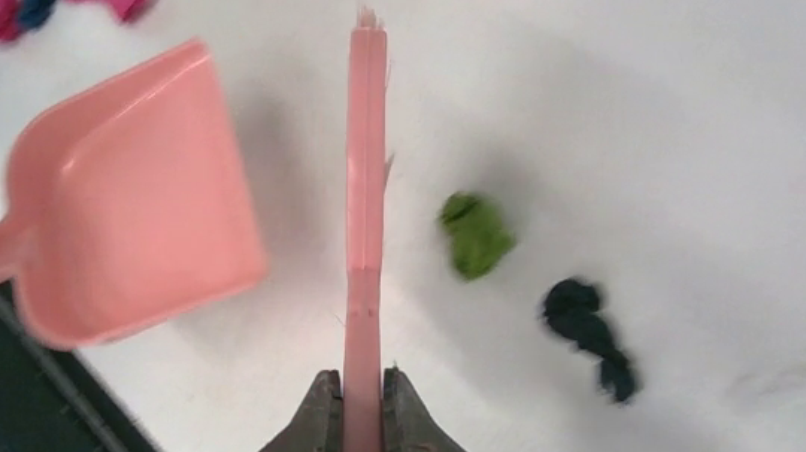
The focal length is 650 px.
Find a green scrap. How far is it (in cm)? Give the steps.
Position in the image: (482, 240)
Edges: (451, 195), (494, 269)
Size in the image = √((494 - 451)² + (269 - 195)²) = 86 px
Real size ≈ 4.5 cm
Distance from the camera = focal length · real size / size in the image = 650 · 4.5 / 86 = 34.0 cm
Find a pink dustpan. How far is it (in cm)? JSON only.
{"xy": [121, 242], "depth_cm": 33.6}
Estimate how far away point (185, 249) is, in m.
0.323
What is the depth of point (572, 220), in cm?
33.2
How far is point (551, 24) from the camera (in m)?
0.350
